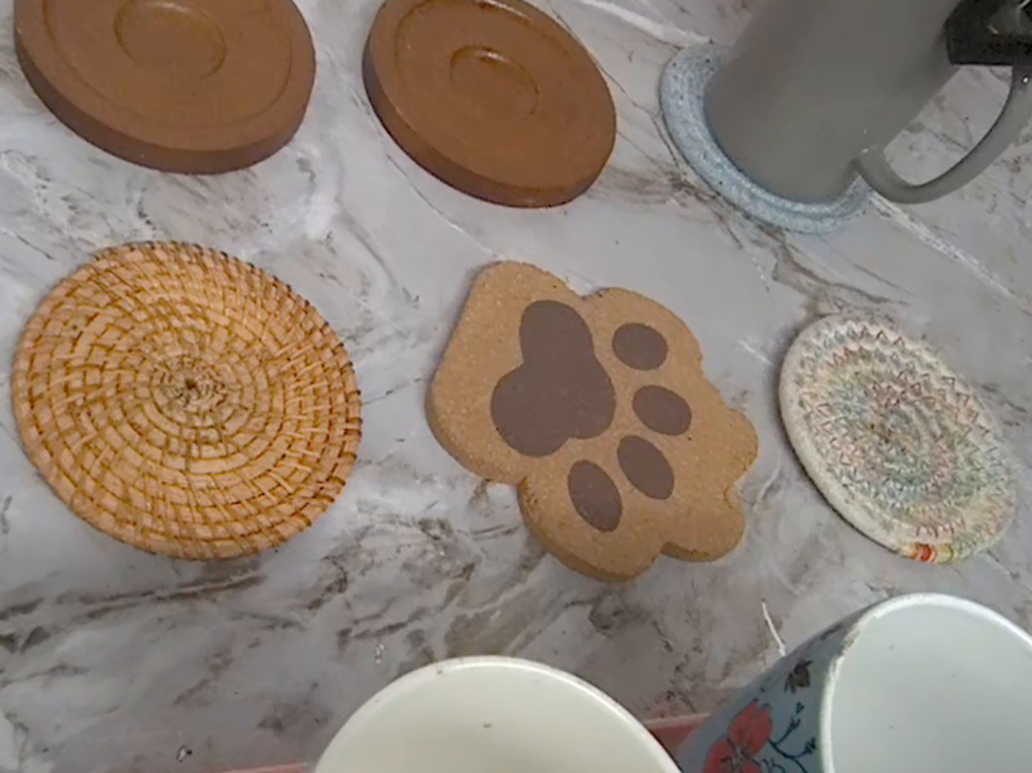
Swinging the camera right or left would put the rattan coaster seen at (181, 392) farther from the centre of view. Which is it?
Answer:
Right.
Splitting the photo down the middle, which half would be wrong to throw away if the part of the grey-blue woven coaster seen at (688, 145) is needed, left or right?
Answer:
Right.
